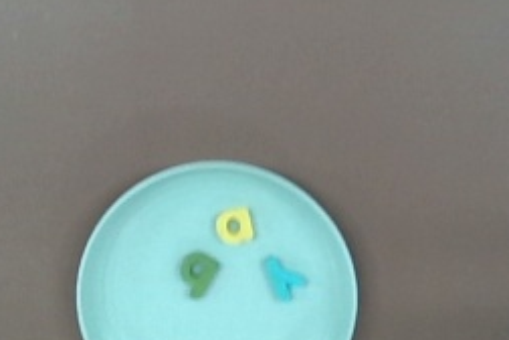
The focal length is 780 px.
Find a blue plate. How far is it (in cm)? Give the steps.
Location: (217, 290)
Endpoints: (77, 297), (356, 297)
Size in pixels = 356 - 77 = 279 px
Real size ≈ 19.8 cm
Distance from the camera = focal length * real size / size in pixels = 780 * 19.8 / 279 = 55.4 cm
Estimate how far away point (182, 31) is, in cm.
54.7
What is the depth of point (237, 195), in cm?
55.8
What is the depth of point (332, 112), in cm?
55.3
